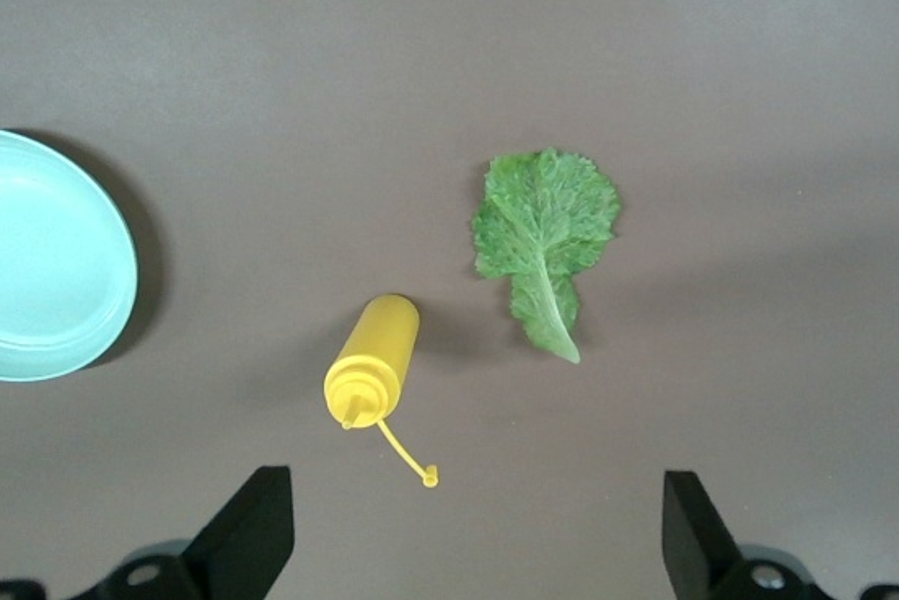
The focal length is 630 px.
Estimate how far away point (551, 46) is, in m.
0.486
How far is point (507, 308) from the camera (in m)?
0.538
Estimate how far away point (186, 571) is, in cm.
11.2
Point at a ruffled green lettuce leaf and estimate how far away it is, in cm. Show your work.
Pixel: (541, 237)
Opposite edges: (517, 320), (563, 152)
Apparent size = sqrt((563 - 517)**2 + (320 - 152)**2) = 174 px
Physical size ~ 14.4 cm
Distance = focal length * physical size / apparent size = 630 * 14.4 / 174 = 52.1 cm
